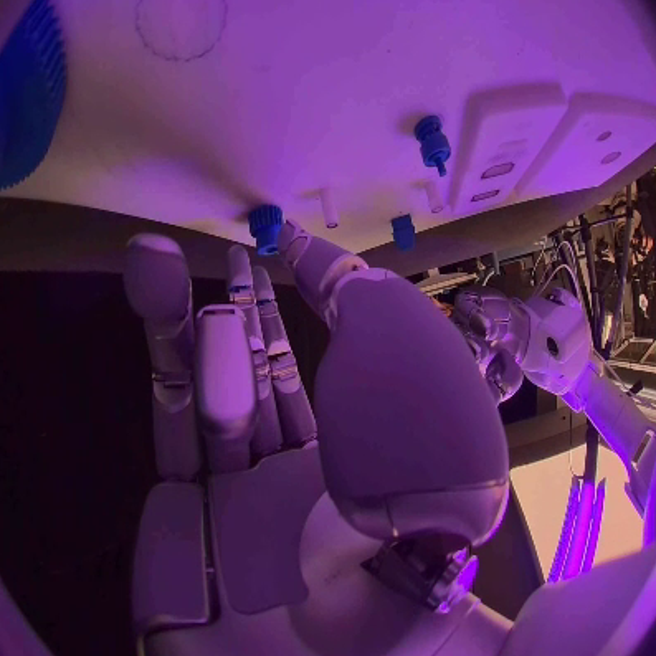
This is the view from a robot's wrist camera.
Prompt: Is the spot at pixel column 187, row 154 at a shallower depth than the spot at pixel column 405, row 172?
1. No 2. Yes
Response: 2

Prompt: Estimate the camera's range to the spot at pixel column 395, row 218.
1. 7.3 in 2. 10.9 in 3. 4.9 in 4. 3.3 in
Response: 1

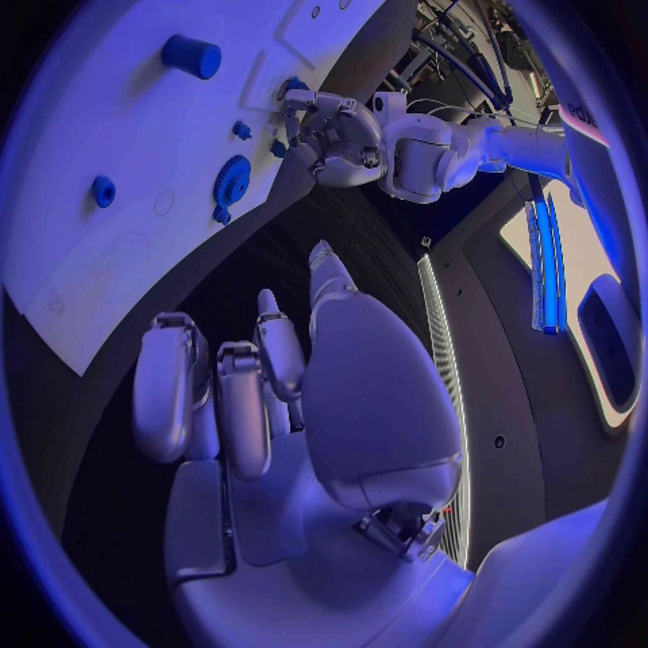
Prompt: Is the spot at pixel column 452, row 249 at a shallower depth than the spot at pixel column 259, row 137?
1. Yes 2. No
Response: 2

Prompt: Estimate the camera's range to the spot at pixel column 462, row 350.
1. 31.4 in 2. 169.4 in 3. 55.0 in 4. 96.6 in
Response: 3

